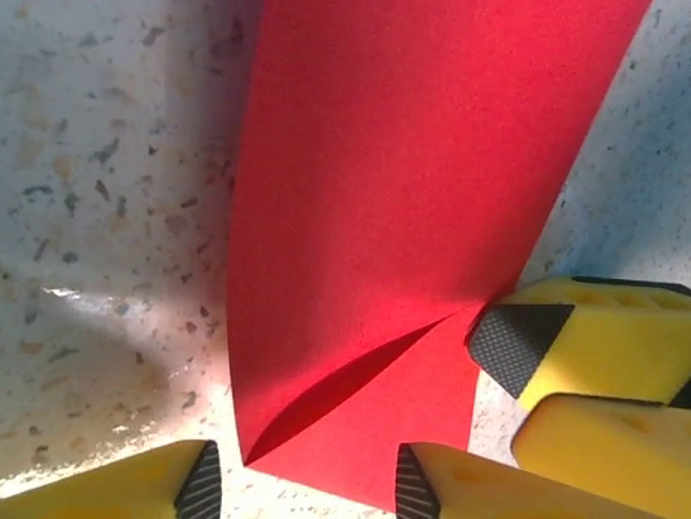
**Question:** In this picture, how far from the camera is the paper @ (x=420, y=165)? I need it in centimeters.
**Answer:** Approx. 10.2 cm.

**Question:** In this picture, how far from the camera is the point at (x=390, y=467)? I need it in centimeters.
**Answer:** Approx. 15.4 cm.

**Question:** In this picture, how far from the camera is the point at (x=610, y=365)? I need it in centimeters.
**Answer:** Approx. 15.4 cm.

